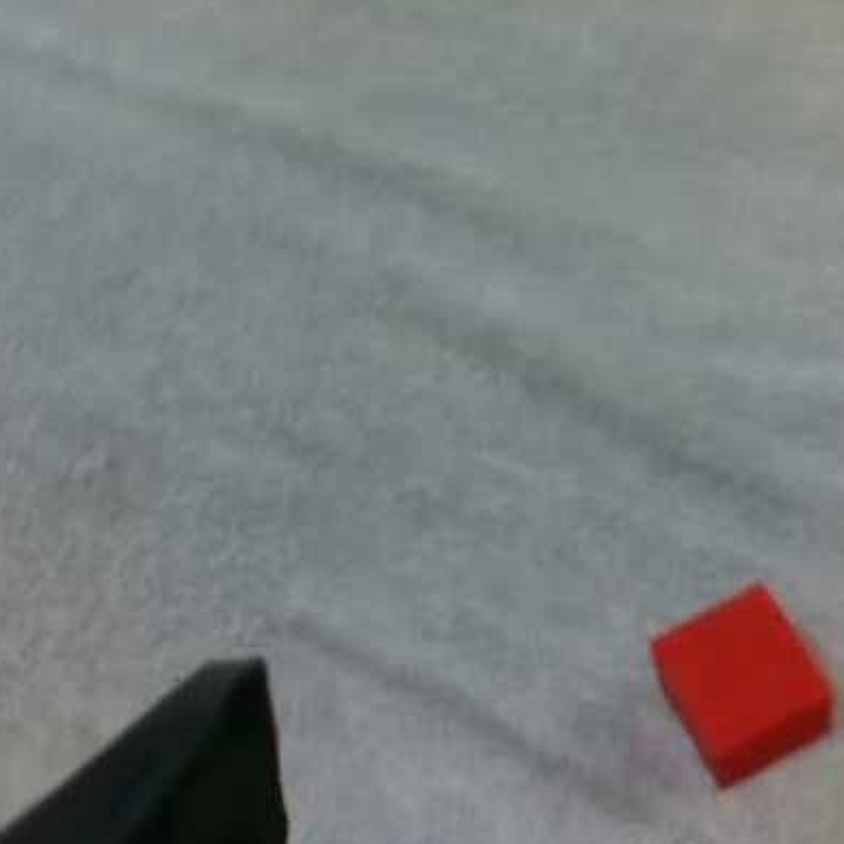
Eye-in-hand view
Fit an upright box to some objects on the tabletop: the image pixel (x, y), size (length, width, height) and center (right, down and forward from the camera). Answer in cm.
- red cube: [741, 680], [4.1, 4.0, 3.6], [9.2, 7.9, 37.3] cm

